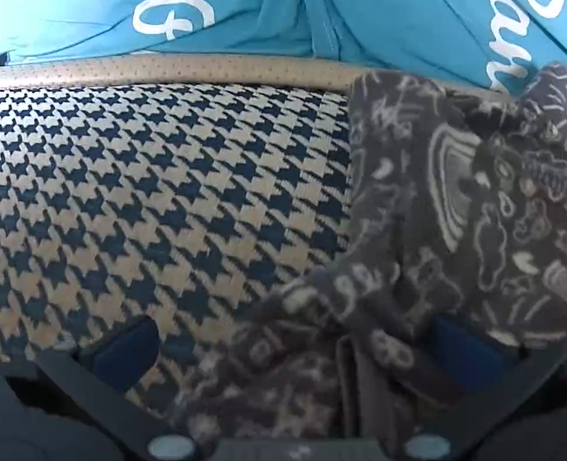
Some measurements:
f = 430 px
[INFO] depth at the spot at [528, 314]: 146 millimetres.
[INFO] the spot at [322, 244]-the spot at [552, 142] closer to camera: The spot at [322, 244].
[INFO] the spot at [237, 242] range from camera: 201 millimetres.
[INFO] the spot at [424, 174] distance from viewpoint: 172 millimetres.
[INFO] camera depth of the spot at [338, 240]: 201 millimetres.
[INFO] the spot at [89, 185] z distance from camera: 229 millimetres.
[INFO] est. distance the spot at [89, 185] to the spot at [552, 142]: 282 millimetres.
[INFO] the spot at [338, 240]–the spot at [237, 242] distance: 47 millimetres.
